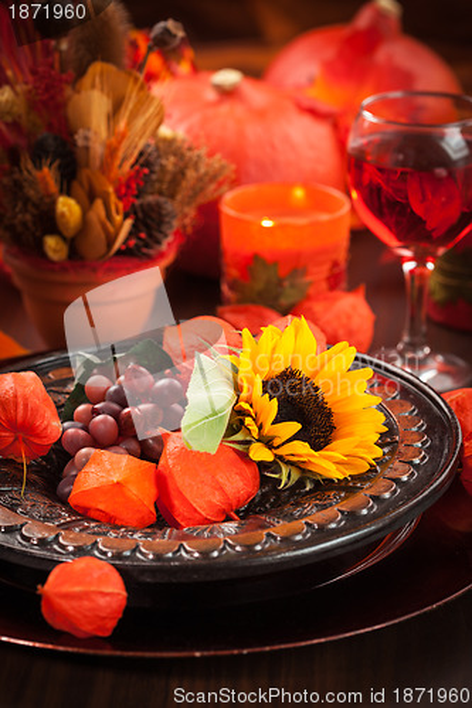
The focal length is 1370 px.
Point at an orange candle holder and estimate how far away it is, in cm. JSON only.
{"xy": [282, 242], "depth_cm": 89.5}
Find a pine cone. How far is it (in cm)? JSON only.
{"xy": [150, 227], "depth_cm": 87.3}
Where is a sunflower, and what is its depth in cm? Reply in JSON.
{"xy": [305, 405], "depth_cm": 68.0}
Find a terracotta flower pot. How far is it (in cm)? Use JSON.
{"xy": [78, 282], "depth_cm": 86.3}
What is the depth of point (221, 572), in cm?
60.2
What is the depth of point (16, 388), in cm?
67.3
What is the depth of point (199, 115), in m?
1.047
